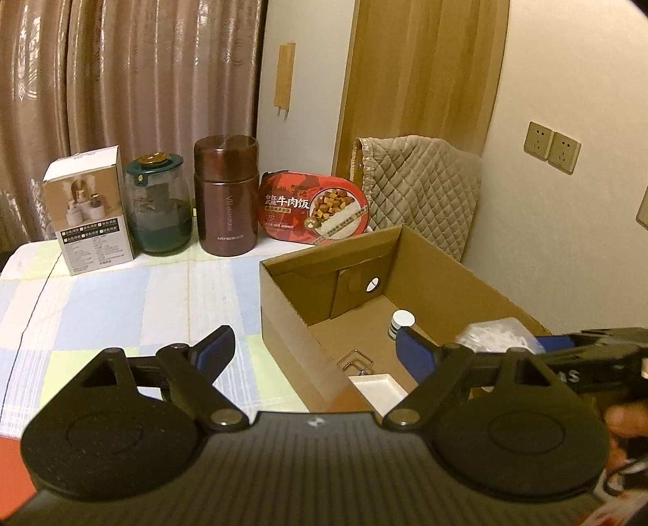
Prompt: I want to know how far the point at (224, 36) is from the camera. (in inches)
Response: 40.0 in

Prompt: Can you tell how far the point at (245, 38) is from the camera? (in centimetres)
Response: 103.8 cm

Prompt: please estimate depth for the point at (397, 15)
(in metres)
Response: 0.475 m

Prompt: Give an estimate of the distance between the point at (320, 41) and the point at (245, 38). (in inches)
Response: 26.7 in

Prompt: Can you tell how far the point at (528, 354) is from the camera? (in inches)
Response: 3.1 in

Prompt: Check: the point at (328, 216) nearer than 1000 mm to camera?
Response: Yes

